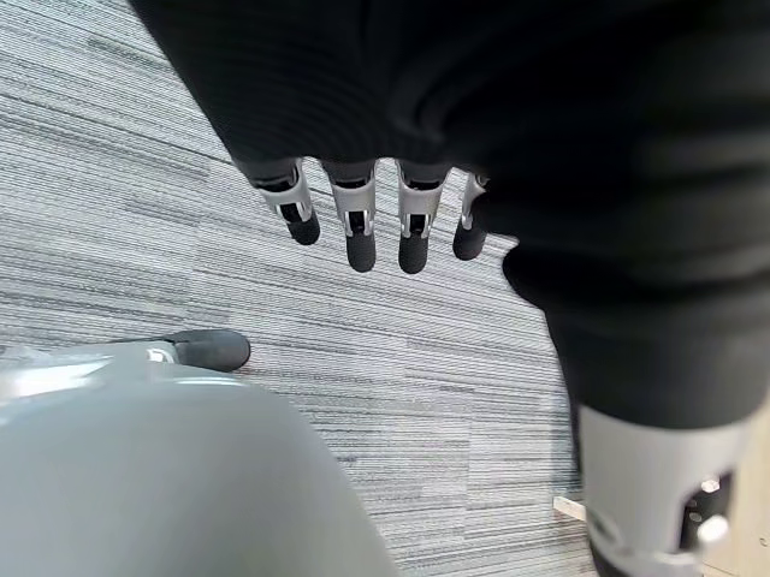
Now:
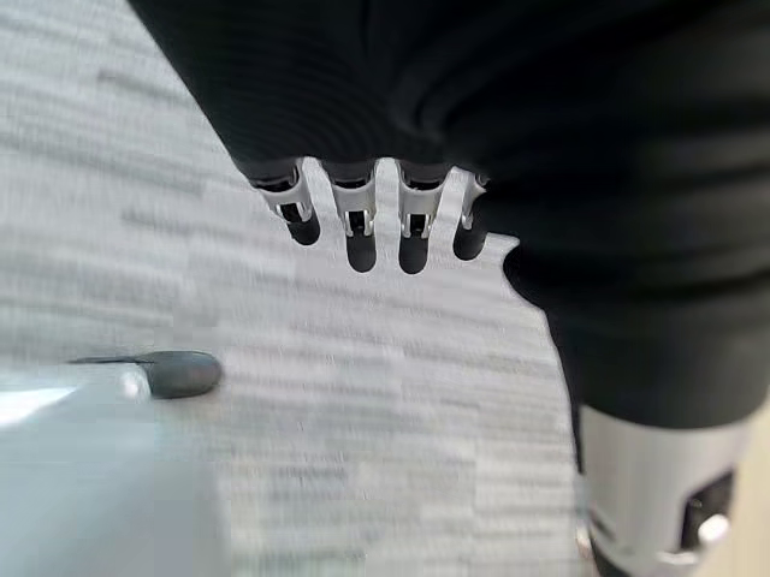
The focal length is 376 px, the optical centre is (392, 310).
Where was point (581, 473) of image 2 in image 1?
on the gripper
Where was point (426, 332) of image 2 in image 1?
[427, 322]
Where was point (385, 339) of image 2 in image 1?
[390, 330]
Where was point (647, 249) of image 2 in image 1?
on the gripper
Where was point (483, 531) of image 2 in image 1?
[474, 503]
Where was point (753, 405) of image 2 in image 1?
on the gripper
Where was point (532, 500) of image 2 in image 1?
[516, 473]
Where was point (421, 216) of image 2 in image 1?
on the gripper
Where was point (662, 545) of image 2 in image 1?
on the gripper
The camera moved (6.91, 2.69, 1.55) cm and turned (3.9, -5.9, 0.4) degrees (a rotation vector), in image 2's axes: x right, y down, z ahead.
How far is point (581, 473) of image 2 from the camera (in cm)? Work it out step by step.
Match in image 1: it moves with the camera, so can't triangulate
Depth by eye: about 7.4 cm
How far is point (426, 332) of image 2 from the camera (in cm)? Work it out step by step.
Match in image 1: (427, 322)
Lens distortion: small
Without the rotation = (427, 322) rotated by (-3.9, 5.9, -0.4) degrees = (467, 348)
Disparity in x = 467 - 426 = 41 px
Pixels from centre = 467 - 392 = 75 px
Depth = (focal length * move right - pixels from centre * move ahead) / disparity = (376 * 6.91 - 75 * 1.55) / 41 = (2598.16 - 116.25) / 41 = 2481.91 / 41 = 60.5 cm
